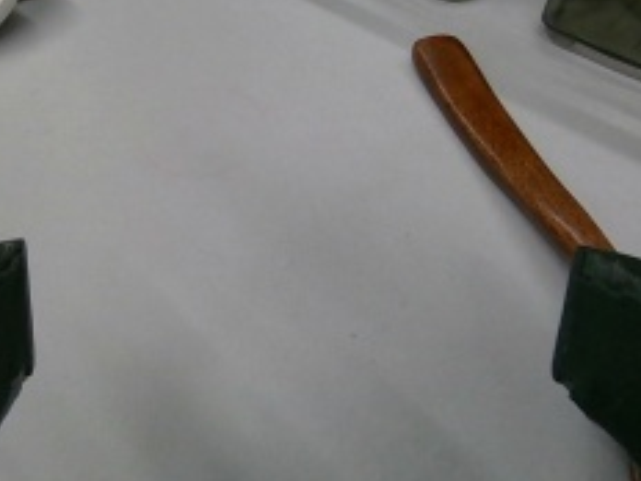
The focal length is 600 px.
Which is the more distant of the surface at (x=136, y=369) and the surface at (x=363, y=59)? surface at (x=363, y=59)
Which is the more distant of the surface at (x=164, y=142) and the surface at (x=509, y=463)? surface at (x=164, y=142)
Which is the more distant of the surface at (x=576, y=338) and the surface at (x=366, y=327)? surface at (x=366, y=327)
Estimate the distance between the camera and the surface at (x=34, y=106). In centimeters, please. Just the number. 19.2
